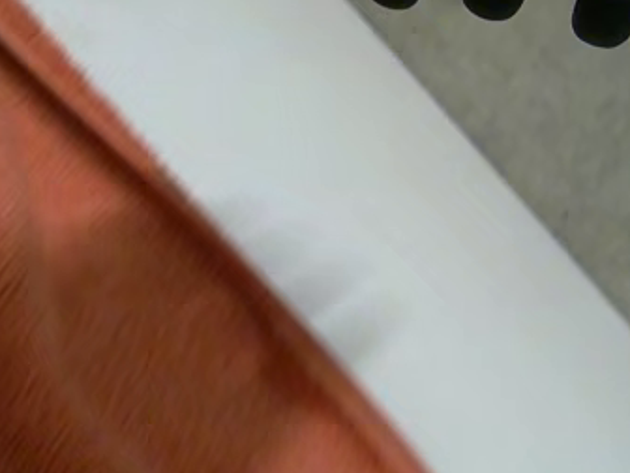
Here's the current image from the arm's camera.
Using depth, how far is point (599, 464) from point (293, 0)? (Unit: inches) Straight line: 14.2 inches.
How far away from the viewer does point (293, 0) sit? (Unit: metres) Estimated at 0.534 metres.
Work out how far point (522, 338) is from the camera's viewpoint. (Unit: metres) 0.437 metres, roughly.
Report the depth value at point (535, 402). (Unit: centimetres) The depth is 39.9 centimetres.
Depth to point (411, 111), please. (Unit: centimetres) I'd say 55.7 centimetres.
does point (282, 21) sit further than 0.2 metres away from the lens yes
